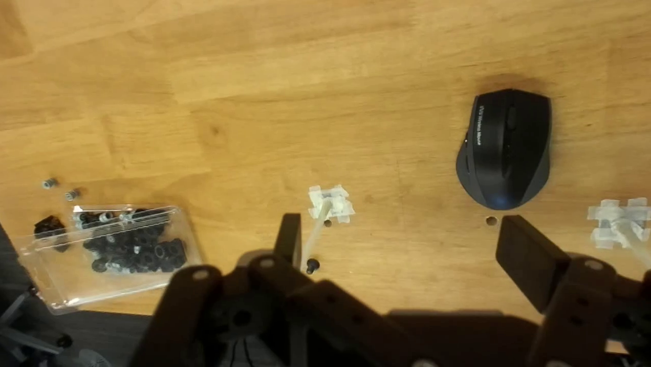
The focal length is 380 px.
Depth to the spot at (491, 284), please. 37.8 cm.
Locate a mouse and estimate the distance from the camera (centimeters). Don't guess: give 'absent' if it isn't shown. (502, 153), 28.5 cm
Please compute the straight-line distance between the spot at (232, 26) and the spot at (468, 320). 33.1 cm.
